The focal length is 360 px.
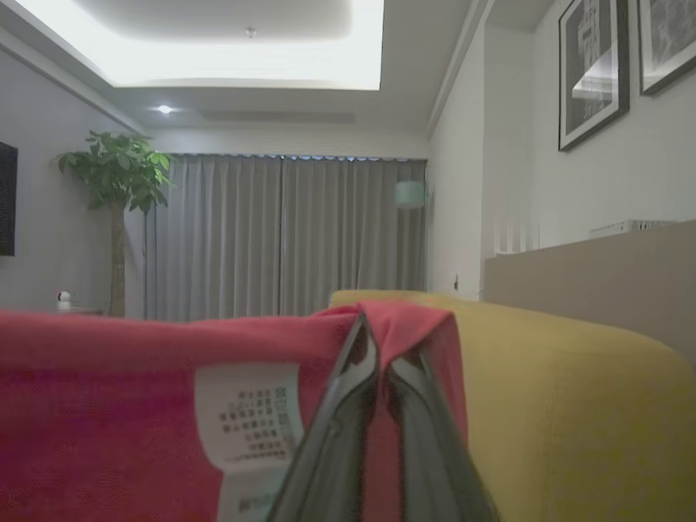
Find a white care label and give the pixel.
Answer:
(249, 413)

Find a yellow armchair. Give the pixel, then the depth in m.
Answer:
[567,391], 0.536 m

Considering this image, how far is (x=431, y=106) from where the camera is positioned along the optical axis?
3350 millimetres

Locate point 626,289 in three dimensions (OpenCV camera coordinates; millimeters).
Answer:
(643, 64, 759)

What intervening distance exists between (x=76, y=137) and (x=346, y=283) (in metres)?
2.614

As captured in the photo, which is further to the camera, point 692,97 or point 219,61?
point 219,61

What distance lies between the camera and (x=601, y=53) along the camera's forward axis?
127.8 centimetres

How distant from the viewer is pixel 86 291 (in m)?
3.030

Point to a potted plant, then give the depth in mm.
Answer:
(114, 175), 3136 mm

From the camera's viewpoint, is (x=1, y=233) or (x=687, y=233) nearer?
(x=687, y=233)

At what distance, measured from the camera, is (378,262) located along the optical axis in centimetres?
387.8

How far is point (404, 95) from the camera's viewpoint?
3.213 metres

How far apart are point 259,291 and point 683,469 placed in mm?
3767

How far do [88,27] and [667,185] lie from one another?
12.048 feet

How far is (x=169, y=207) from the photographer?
4041 mm

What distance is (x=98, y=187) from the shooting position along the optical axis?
3161 millimetres

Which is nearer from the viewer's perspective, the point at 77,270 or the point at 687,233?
the point at 687,233

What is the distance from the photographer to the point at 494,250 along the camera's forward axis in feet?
5.953

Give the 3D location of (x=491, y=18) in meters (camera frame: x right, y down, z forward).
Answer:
(0.757, -1.276, 1.886)

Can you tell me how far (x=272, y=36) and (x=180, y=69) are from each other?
0.944m
